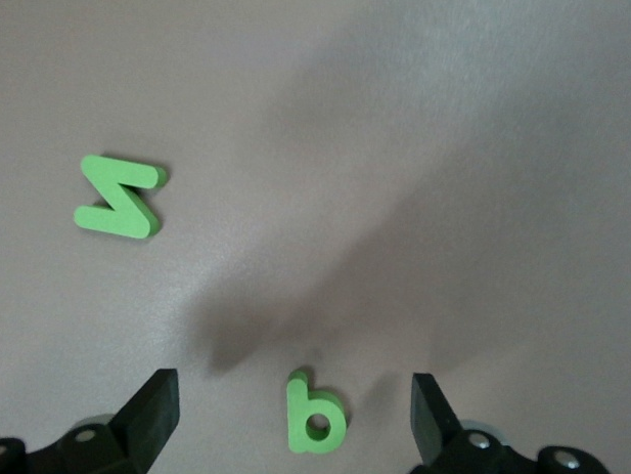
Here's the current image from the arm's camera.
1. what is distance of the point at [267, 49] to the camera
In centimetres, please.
It's 16.1cm away.
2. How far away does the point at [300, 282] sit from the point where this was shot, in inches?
About 6.6in from the camera.
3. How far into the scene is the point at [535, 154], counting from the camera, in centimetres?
Roughly 16.1cm.
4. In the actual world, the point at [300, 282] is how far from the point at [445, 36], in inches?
~4.6in
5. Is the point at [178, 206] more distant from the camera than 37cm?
no
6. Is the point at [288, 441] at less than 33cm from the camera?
yes
